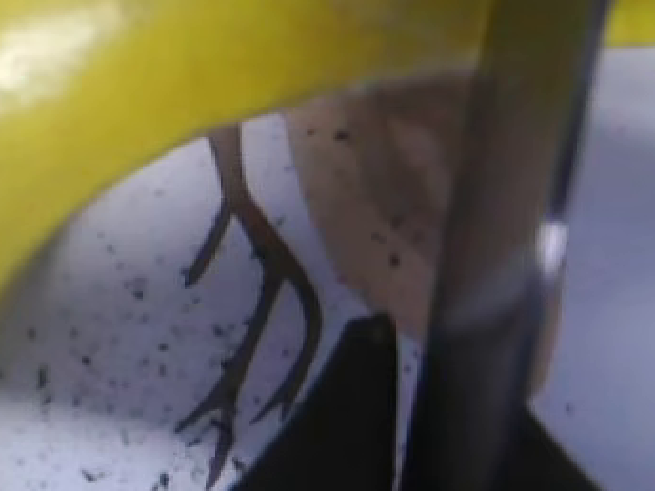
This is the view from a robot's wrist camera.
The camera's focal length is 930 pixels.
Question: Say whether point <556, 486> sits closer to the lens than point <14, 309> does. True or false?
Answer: True

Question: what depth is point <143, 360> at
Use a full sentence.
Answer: Point <143, 360> lies at roughly 14 cm from the camera.

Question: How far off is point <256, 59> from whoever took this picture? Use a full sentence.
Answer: The scene depth at point <256, 59> is 10 cm.

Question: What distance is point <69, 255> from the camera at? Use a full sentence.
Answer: The scene depth at point <69, 255> is 13 cm.

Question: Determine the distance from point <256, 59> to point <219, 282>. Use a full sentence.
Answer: A string stretched from point <256, 59> to point <219, 282> would measure 5 cm.

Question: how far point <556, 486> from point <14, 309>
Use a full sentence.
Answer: The direct distance between point <556, 486> and point <14, 309> works out to 8 cm.

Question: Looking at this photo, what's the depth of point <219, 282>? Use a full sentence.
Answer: The photo places point <219, 282> at a depth of 14 cm.

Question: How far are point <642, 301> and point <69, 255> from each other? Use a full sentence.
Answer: A string stretched from point <642, 301> to point <69, 255> would measure 9 cm.

